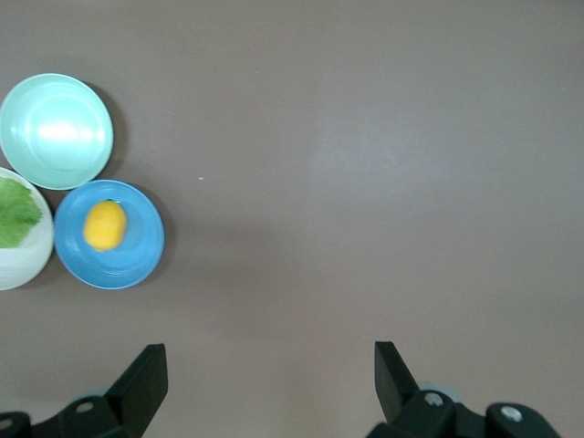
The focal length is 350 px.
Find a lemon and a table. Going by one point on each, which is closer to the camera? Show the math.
Lemon: pixel (105, 226), depth ≈ 58.9 cm
Table: pixel (270, 360), depth ≈ 66.8 cm
Depths: 58.9 < 66.8
Closer: lemon
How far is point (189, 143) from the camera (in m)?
0.625
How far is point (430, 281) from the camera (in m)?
0.642
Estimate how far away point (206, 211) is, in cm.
63.8
